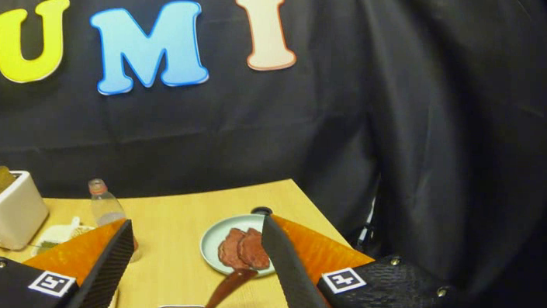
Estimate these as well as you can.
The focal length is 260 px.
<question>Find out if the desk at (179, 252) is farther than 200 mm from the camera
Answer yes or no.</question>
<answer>yes</answer>
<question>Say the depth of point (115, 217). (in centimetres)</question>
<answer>37.1 cm or so.</answer>
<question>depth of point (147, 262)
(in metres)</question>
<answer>0.429 m from the camera.</answer>
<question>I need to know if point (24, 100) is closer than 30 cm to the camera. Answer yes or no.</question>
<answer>no</answer>
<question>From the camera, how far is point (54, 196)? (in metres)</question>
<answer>Maybe 0.627 m.</answer>
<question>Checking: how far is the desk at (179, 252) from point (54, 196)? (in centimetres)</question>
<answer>They're about 58.6 cm apart.</answer>
